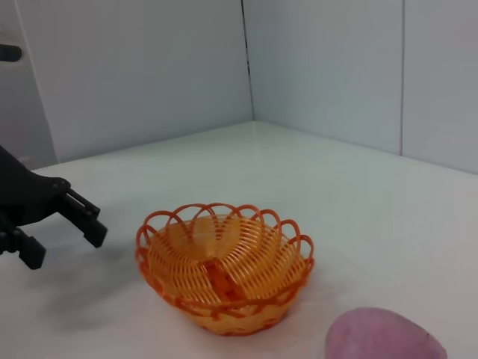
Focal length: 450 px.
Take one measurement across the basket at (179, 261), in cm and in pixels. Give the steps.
Real size ≈ 12.0 cm
Edge pixels: (138, 263), (308, 275)
Size in the image = √((308 − 138)² + (275 − 263)²) = 170 px
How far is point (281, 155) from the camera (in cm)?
68.3
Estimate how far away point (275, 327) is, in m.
0.307
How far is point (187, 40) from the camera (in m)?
0.833
